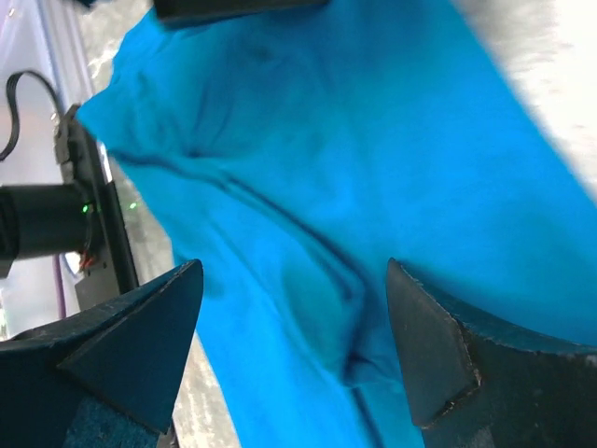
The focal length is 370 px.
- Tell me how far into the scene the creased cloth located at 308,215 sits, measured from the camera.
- 17.7 cm or so.
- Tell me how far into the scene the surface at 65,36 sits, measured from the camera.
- 35.4 cm or so.
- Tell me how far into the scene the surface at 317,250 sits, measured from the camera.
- 17.3 cm or so.
